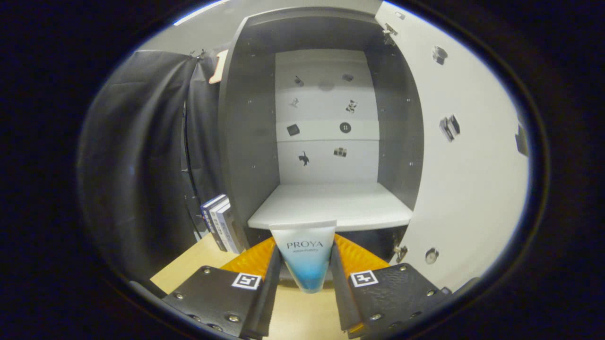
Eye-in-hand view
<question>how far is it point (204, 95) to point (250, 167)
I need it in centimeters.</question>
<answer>Roughly 75.9 cm</answer>
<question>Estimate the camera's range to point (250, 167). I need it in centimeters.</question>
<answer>Roughly 31.8 cm</answer>
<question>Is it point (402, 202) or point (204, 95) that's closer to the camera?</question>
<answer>Point (402, 202)</answer>
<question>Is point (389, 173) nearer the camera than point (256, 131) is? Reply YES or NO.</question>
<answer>NO</answer>
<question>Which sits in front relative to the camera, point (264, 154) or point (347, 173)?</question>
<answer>Point (264, 154)</answer>
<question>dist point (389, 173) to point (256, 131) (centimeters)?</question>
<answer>Roughly 38.4 cm</answer>
